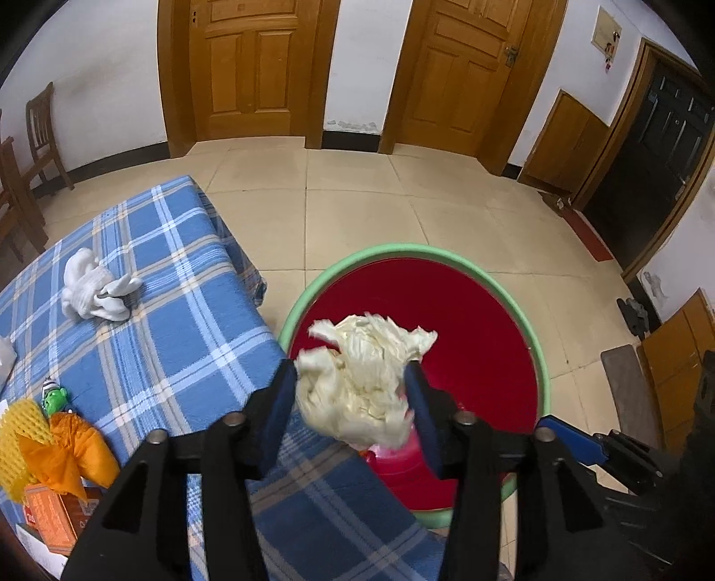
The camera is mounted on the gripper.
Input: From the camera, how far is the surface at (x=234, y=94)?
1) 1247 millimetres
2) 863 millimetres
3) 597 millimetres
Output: 1)
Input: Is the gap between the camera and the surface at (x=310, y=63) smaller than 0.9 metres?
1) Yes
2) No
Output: 2)
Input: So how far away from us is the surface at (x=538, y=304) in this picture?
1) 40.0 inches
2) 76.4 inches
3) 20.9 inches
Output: 1)
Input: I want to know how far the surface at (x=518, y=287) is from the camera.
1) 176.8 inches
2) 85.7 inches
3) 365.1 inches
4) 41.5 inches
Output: 4)
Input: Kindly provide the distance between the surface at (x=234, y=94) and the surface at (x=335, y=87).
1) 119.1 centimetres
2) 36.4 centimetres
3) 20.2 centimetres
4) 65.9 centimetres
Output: 4)
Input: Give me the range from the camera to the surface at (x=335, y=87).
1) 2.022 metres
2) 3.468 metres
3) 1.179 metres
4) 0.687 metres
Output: 3)
